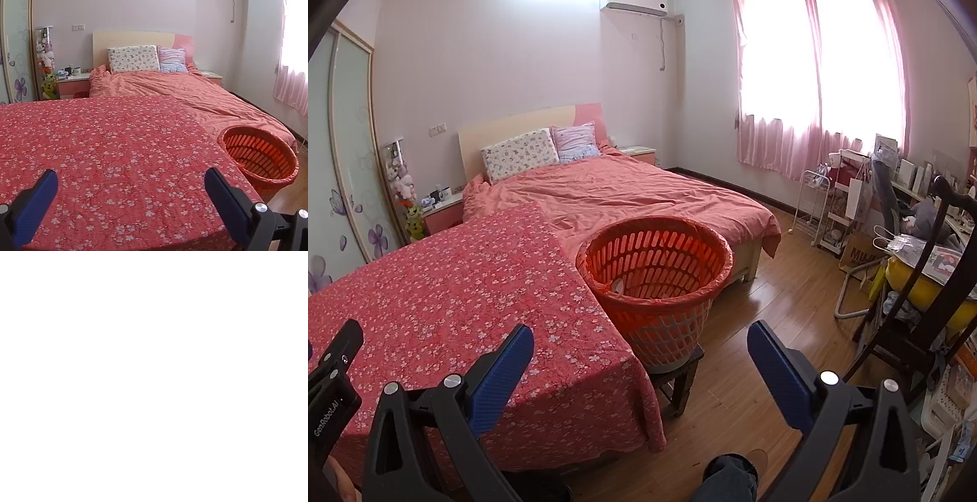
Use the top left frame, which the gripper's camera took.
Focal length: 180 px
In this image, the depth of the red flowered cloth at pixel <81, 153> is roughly 0.36 m.
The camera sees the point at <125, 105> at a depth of 0.60 m.
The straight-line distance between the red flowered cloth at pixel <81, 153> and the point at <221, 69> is 3.10 m.
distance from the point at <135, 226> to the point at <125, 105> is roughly 0.43 m
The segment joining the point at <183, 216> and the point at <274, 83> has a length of 2.83 m.
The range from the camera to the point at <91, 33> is 2.03 m.
